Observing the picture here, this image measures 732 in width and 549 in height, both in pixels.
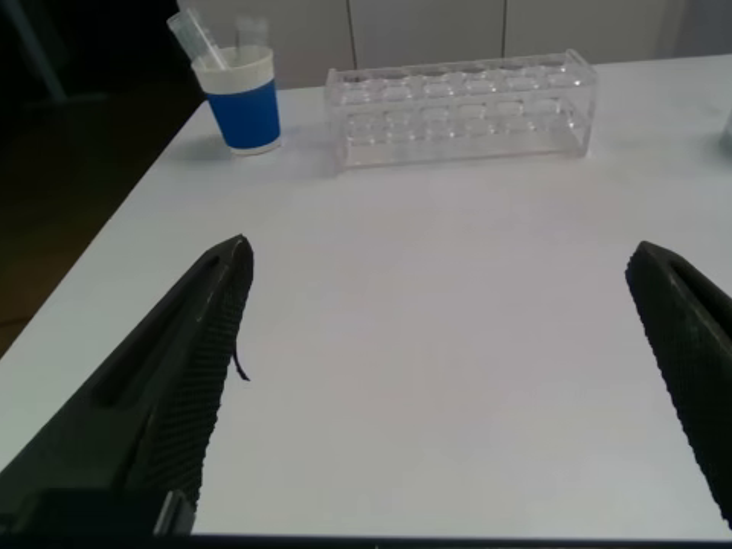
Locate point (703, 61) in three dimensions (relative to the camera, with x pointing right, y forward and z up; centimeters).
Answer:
(42.2, 58.6, 26.6)

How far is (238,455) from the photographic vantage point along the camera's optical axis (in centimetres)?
25.8

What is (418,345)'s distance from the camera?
298 mm

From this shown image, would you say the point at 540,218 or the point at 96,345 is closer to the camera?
the point at 96,345

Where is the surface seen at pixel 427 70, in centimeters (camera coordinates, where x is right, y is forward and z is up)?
(5.9, 46.7, 19.5)

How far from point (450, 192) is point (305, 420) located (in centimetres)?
24.0

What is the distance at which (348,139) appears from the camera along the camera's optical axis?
1.516ft

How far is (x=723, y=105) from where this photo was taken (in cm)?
49.7

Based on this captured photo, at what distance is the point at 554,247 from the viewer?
1.155ft

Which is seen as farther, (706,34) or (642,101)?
(706,34)

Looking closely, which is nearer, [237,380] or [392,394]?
[392,394]

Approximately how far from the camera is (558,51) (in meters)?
1.174

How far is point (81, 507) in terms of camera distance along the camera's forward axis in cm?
6.2

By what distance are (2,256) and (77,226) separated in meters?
0.266

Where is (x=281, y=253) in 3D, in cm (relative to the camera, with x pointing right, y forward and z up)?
(-6.5, 38.5, 1.6)

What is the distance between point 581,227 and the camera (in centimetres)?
36.7

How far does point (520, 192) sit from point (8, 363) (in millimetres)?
392

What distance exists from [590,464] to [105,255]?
0.380 m

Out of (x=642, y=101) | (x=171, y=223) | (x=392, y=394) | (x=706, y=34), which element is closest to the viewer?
(x=392, y=394)

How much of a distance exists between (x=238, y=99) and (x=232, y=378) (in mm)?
295

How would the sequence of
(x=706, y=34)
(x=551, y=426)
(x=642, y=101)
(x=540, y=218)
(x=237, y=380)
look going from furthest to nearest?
1. (x=706, y=34)
2. (x=642, y=101)
3. (x=540, y=218)
4. (x=237, y=380)
5. (x=551, y=426)

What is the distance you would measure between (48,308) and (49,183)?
231.1cm

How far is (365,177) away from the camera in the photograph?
461 mm
